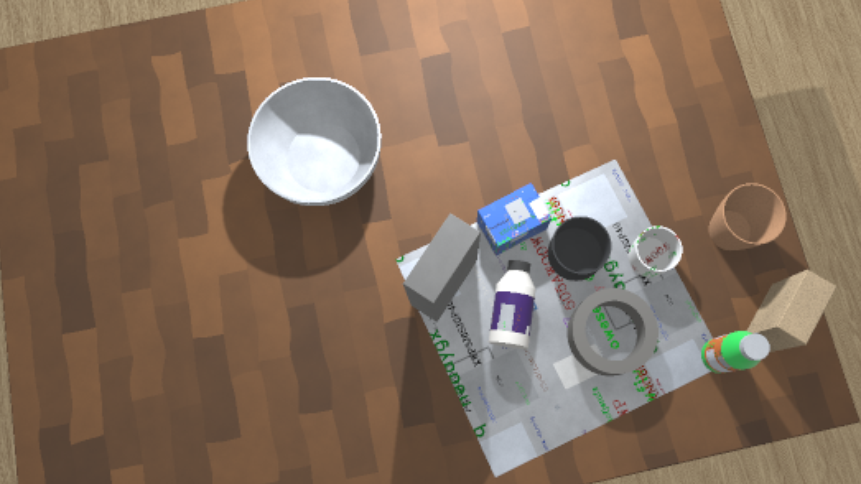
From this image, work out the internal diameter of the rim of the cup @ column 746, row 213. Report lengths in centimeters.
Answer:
7.5
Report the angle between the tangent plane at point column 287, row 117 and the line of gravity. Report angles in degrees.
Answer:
31
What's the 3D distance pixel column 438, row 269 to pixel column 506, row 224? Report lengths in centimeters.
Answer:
16.1
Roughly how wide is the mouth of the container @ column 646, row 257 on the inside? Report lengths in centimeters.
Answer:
5.6
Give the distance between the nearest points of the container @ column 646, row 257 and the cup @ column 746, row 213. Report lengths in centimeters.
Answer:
5.1
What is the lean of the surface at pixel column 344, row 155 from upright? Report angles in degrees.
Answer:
90
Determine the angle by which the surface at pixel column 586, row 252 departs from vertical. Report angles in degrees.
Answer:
90
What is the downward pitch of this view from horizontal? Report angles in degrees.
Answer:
77
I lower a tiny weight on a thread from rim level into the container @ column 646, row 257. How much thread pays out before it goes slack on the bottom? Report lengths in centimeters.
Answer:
4.9
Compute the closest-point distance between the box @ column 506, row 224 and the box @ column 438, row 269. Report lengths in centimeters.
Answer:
2.6
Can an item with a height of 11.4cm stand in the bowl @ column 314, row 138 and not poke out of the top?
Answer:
No
